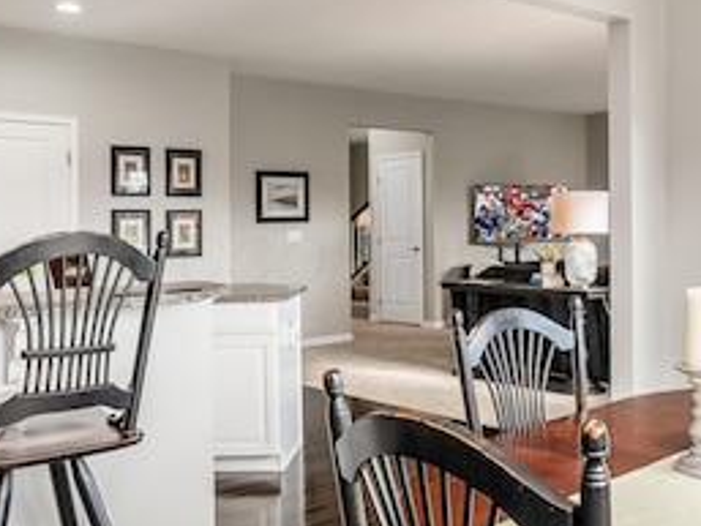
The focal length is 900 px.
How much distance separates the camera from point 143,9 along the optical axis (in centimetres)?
568

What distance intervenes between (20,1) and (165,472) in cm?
384

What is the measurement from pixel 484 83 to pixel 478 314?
2.55m

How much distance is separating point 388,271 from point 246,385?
6.28m

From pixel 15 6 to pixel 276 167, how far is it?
10.7 ft

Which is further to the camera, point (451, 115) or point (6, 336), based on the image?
point (451, 115)

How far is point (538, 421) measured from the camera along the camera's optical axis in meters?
2.34

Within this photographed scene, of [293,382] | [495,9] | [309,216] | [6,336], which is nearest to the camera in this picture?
[6,336]

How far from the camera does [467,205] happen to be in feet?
32.6

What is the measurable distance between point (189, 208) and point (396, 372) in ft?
6.91

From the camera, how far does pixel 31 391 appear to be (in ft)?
6.74

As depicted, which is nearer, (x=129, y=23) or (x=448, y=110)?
(x=129, y=23)

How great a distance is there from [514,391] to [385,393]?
400cm

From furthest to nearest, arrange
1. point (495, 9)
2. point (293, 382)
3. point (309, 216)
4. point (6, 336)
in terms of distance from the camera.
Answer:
point (309, 216), point (495, 9), point (293, 382), point (6, 336)

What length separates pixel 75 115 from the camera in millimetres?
6556

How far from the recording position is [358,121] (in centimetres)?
902

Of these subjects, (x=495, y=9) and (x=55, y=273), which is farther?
(x=495, y=9)

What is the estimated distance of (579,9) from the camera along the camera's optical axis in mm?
3820

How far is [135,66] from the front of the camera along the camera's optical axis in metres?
6.85

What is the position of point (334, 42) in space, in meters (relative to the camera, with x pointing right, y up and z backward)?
(-0.12, 1.65, -6.67)

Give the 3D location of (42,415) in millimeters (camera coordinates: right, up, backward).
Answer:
(-727, -359, -2116)

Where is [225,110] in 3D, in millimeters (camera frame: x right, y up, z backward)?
(-1044, 1274, -7454)

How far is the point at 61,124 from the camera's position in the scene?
6.49 meters
